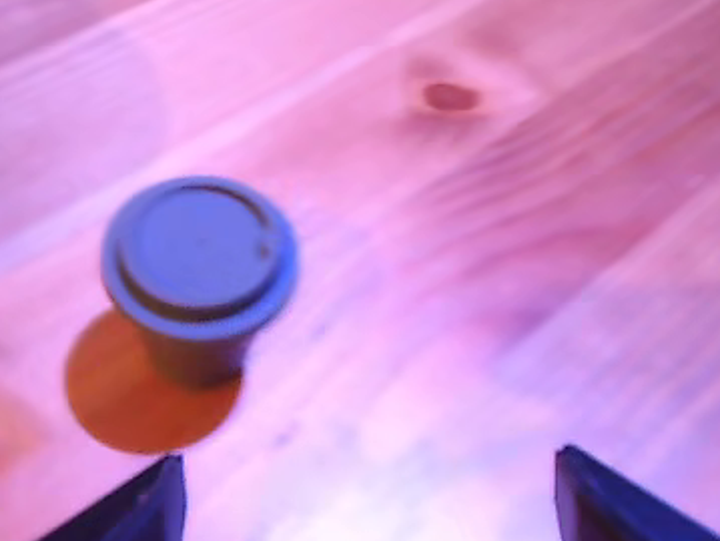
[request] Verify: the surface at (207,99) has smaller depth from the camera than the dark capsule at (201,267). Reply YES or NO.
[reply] NO
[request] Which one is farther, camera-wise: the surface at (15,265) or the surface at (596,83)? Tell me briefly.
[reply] The surface at (596,83) is further away.
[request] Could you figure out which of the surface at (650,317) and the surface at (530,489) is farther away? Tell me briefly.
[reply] Looks like the surface at (650,317).
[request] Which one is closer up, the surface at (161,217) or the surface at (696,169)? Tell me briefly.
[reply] It's the surface at (161,217).
